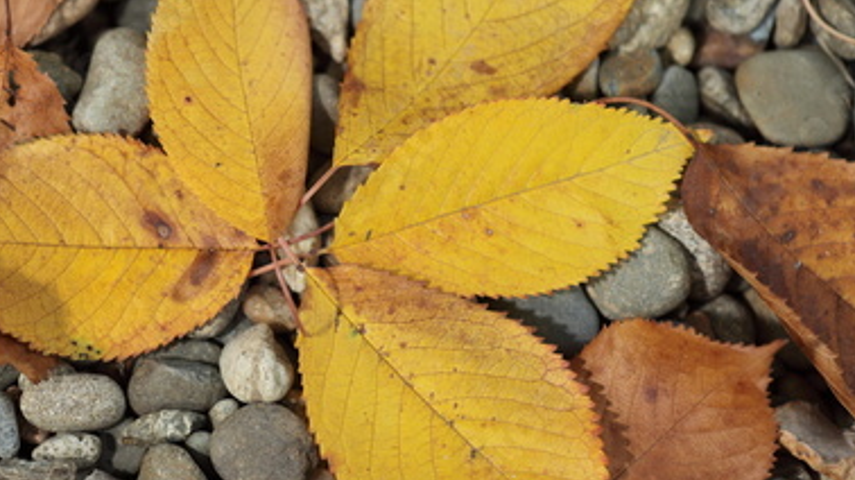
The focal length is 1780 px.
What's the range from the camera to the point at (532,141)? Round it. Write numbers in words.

Thirty-five centimetres

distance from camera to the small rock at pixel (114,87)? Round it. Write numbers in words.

Thirty-eight centimetres

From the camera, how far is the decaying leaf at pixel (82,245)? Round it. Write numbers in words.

Thirty-five centimetres

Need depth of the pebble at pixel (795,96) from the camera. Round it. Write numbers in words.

Thirty-eight centimetres

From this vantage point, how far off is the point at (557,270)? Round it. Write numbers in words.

Thirty-five centimetres

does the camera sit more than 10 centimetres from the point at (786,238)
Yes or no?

Yes

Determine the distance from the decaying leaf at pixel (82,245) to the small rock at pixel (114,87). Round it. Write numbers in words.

Four centimetres

